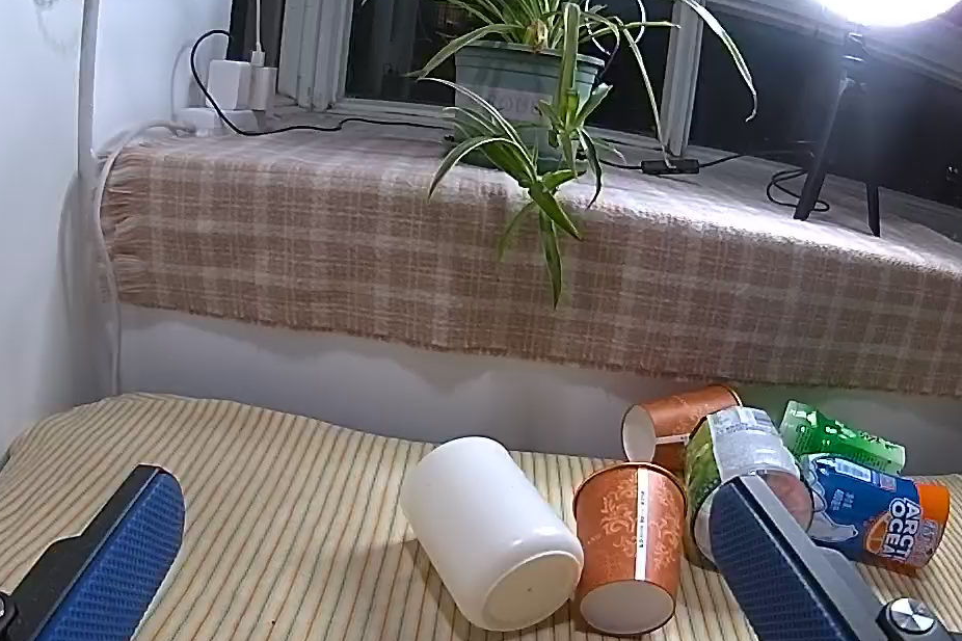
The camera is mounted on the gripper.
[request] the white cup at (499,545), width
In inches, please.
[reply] 2.6 inches
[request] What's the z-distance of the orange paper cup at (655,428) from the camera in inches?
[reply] 17.3 inches
